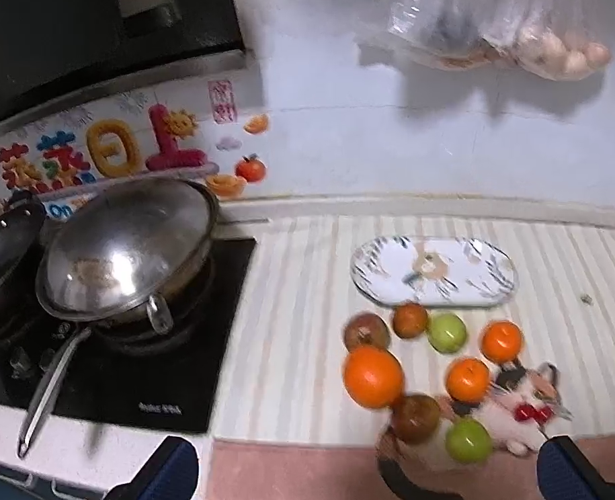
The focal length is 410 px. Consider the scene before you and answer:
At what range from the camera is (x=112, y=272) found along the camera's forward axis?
476mm

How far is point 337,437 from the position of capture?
0.447 metres

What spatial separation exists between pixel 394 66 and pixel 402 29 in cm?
16.4

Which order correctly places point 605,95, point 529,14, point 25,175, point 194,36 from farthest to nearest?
point 25,175 → point 605,95 → point 194,36 → point 529,14

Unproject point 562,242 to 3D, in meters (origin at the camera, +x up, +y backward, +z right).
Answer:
(0.027, -0.623, 0.439)

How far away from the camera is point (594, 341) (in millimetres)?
481

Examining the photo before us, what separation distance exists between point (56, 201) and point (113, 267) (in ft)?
1.206

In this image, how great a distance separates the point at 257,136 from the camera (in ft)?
1.983

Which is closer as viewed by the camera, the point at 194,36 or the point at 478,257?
the point at 194,36

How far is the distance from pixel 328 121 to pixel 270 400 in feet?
1.277

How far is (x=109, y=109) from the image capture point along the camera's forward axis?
0.576 meters

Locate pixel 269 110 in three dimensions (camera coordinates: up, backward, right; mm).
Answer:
(201, -571, -59)

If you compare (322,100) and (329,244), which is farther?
(329,244)

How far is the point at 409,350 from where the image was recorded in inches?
20.07

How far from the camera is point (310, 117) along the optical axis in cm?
57.5

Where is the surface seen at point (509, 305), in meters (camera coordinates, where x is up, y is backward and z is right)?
(-0.074, -0.538, 0.289)

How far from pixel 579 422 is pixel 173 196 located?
24.55 inches

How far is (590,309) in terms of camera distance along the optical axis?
52.0cm

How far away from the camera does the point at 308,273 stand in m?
0.635

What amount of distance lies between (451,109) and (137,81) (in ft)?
1.373

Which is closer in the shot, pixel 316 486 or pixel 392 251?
pixel 316 486

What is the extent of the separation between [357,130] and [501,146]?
0.707ft

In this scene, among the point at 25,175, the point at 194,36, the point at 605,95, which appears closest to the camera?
the point at 194,36
